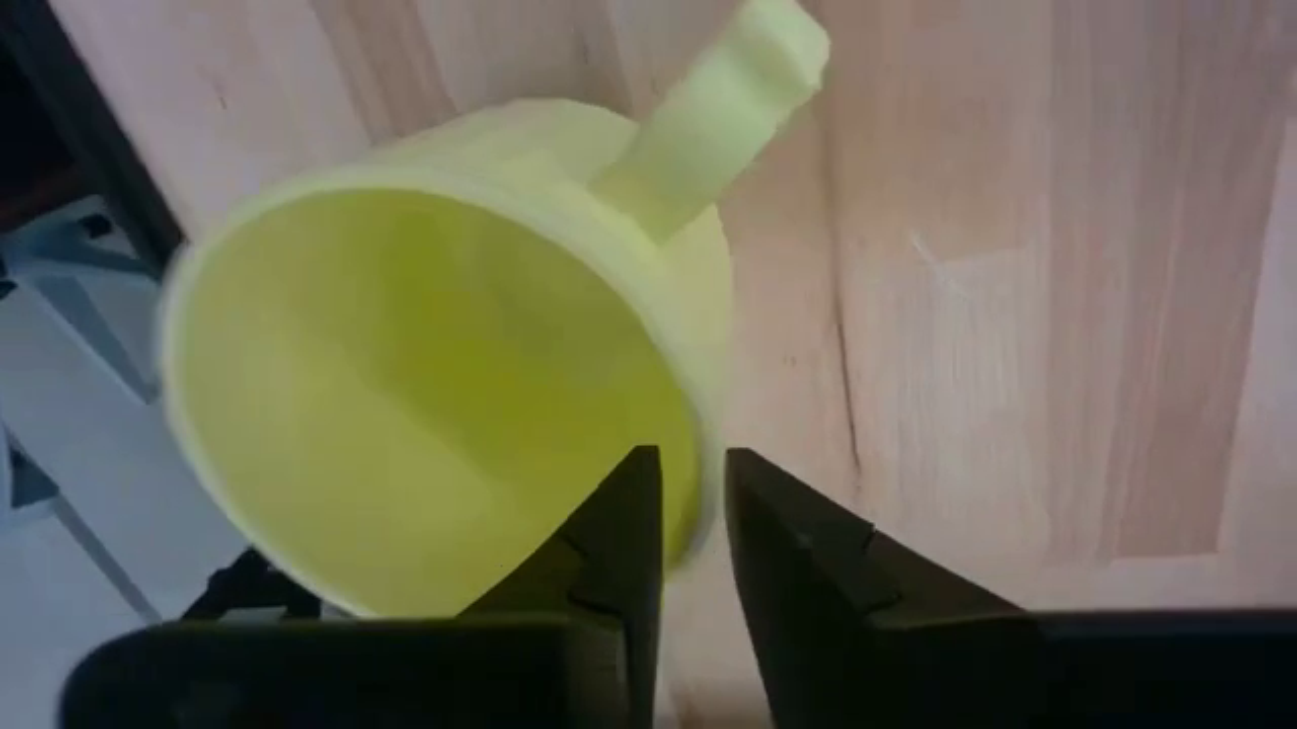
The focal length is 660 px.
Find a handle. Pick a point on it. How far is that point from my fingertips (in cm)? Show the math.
Where the fingertips would meet: pixel (709, 476), depth ~ 10.9 cm
Handle: pixel (720, 102), depth ~ 8.1 cm
Forward = object depth - fingertip depth = 8.1 - 10.9 = -2.8 cm
Right of the fingertips ~ -0.1 cm
Down from the fingertips ~ -5.1 cm
Distance = sqrt(forward**2 + right**2 + down**2) = sqrt((-2.8)**2 + (-0.1)**2 + (-5.1)**2) = 5.8 cm
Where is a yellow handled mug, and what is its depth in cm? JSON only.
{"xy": [436, 385], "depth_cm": 15.2}
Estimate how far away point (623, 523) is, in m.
0.08
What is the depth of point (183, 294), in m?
0.09
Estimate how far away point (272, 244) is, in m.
0.10
